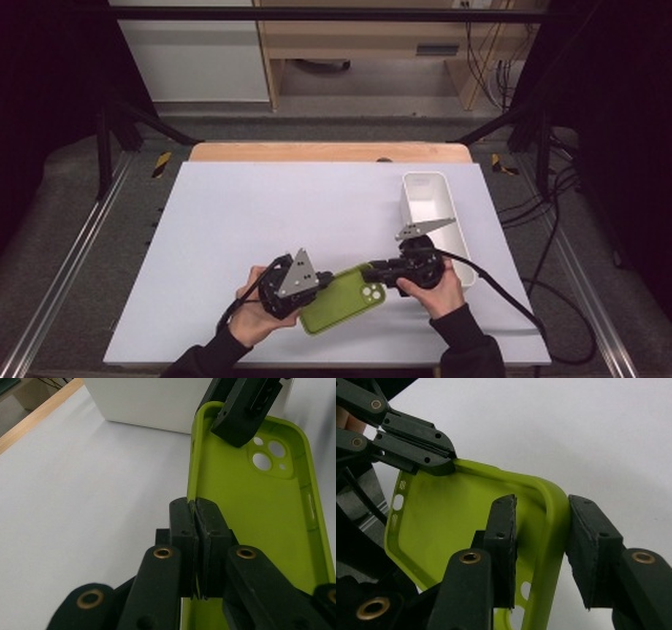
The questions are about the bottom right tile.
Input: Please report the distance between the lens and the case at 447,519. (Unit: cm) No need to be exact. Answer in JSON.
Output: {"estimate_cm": 16}
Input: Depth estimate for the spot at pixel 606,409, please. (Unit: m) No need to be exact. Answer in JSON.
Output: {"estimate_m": 0.26}
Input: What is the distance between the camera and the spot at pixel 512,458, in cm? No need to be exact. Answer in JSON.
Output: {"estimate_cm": 28}
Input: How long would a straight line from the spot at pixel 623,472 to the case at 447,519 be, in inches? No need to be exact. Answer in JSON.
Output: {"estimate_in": 6}
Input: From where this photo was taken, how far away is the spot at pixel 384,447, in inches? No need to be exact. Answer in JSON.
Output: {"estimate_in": 5}
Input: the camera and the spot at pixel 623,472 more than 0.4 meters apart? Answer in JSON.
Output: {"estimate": false}
